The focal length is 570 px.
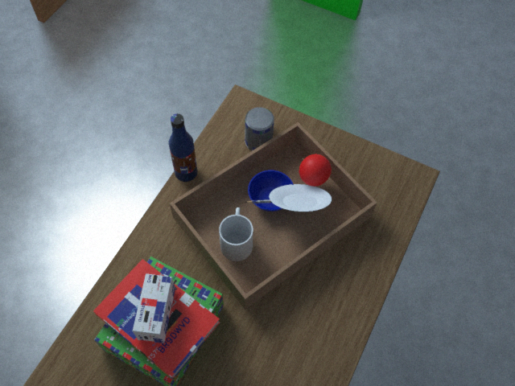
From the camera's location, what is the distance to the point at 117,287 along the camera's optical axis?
4.017 ft

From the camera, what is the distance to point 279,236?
55.39 inches

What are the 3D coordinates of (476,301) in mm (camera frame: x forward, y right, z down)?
(2209, 850, 423)

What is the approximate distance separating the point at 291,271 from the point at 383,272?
0.739 feet

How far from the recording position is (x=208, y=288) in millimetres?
1255

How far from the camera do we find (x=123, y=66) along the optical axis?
108.55 inches

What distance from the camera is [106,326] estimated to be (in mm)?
1208

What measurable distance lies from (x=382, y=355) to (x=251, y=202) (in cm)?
104.0

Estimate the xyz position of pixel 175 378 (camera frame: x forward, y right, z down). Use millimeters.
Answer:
(1177, -170, 383)

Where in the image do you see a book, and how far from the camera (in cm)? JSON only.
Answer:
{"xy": [180, 326], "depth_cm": 118.6}

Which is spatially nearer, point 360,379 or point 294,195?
point 294,195

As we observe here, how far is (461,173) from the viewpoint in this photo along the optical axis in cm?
249.6

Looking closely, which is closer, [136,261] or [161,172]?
[136,261]

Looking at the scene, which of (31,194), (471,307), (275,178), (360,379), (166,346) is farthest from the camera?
(31,194)

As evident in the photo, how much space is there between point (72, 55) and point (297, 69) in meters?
1.10

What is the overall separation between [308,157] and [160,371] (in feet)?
1.99

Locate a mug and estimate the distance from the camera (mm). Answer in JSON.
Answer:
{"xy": [236, 234], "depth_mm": 1402}

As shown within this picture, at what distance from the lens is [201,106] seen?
2647 mm

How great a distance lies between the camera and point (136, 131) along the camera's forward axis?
257.1 centimetres
